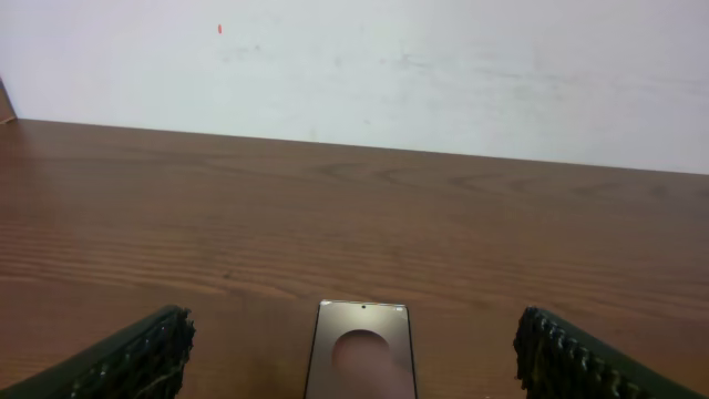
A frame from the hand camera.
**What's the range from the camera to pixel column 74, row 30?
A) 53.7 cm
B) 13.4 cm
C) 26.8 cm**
A

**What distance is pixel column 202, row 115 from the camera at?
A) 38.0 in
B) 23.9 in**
B

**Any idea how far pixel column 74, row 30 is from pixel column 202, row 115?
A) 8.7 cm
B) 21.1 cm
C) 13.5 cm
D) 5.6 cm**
B

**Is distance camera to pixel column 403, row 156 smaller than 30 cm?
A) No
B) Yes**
A

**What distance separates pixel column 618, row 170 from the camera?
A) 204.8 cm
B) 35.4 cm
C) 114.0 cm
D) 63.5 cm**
D

